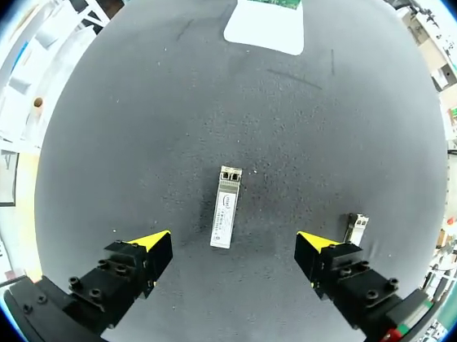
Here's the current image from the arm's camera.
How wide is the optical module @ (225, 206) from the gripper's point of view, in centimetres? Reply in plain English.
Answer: The span of the optical module @ (225, 206) from edge to edge is 1.4 centimetres.
